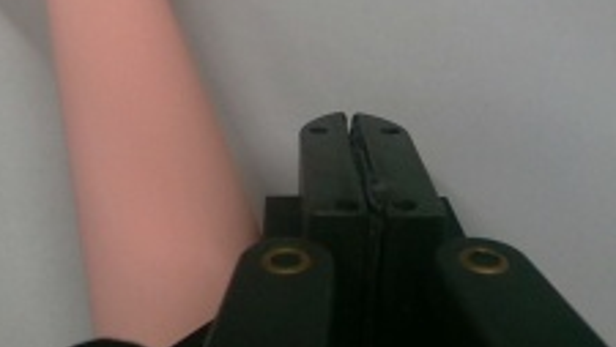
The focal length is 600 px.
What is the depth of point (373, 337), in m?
0.078
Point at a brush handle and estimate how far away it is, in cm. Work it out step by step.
Position in the image: (162, 209)
Endpoints: (65, 139), (211, 112)
Apparent span = sqrt((211 - 65)^2 + (139 - 112)^2) = 148 px
Actual span ≈ 2.2 cm
Distance = focal length * actual span / apparent span = 600 * 2.2 / 148 = 8.9 cm
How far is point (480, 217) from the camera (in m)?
0.113
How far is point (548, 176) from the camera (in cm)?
11.7
